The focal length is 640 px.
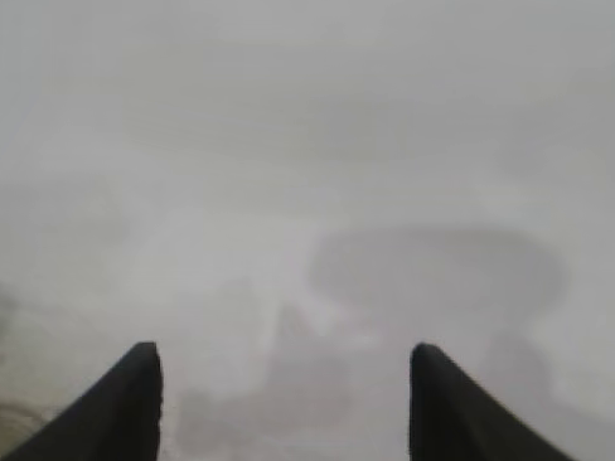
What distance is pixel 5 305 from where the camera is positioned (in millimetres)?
261

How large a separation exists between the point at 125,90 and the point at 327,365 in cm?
14.1

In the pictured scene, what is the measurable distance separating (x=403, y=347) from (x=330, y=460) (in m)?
0.046

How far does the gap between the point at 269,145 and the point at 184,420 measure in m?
0.108

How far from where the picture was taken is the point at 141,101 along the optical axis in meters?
0.266

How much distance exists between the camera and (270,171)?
0.248 metres

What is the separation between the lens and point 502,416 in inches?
3.75

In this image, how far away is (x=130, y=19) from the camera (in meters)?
0.274

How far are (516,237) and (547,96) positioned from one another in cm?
5.2

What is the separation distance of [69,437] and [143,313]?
16.6 centimetres

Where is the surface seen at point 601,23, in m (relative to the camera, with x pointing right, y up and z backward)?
(0.104, 0.074, -0.233)

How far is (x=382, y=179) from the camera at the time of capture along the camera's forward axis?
0.239 metres

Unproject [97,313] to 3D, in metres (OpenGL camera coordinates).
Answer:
(-0.082, -0.032, -0.252)

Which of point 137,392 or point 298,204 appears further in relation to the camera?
point 298,204

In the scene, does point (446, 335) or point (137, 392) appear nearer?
point (137, 392)

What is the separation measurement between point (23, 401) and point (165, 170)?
0.106 meters

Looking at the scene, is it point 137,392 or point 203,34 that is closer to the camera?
point 137,392

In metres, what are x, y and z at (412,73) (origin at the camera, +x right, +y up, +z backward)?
(0.039, 0.059, -0.244)

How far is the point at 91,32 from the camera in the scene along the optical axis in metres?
0.277

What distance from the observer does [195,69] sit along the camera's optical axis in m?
0.263

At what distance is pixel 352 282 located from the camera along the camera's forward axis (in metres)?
0.234
